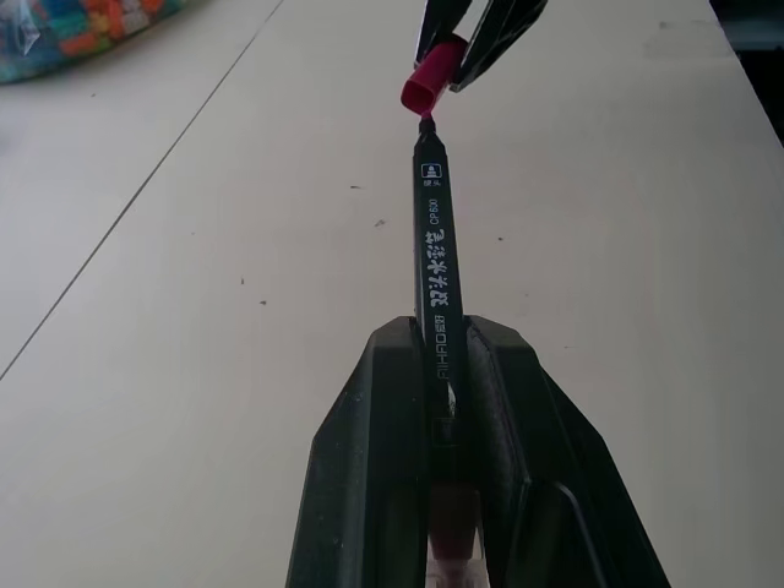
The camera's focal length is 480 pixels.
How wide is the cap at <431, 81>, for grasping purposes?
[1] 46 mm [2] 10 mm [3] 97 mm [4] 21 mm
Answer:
2
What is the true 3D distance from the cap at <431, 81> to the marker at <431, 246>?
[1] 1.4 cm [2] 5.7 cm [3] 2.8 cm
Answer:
2
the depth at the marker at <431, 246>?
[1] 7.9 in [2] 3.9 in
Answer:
2
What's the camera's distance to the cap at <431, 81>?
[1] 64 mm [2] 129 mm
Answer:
2
